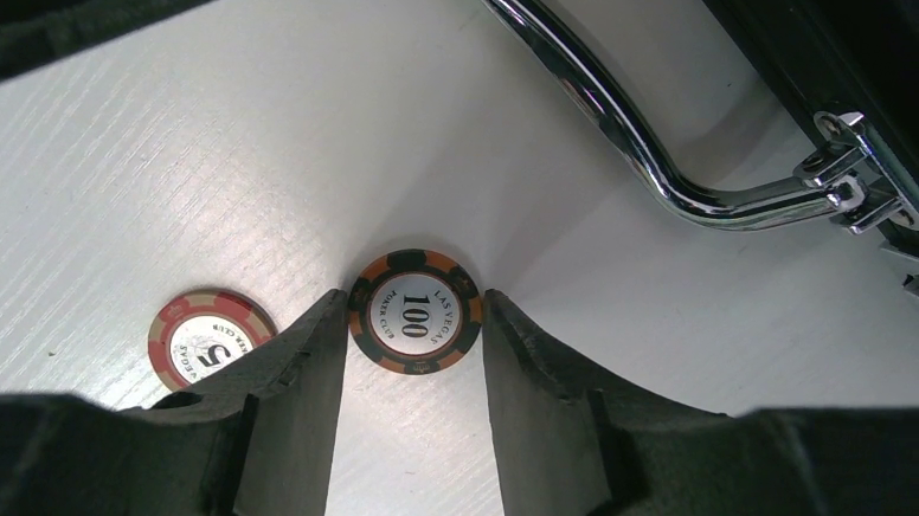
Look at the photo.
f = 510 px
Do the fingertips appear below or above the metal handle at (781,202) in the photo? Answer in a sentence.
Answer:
In the photo, the fingertips are below the metal handle at (781,202).
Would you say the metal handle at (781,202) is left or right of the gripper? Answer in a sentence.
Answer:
To line up with the metal handle at (781,202), the gripper must shift right.
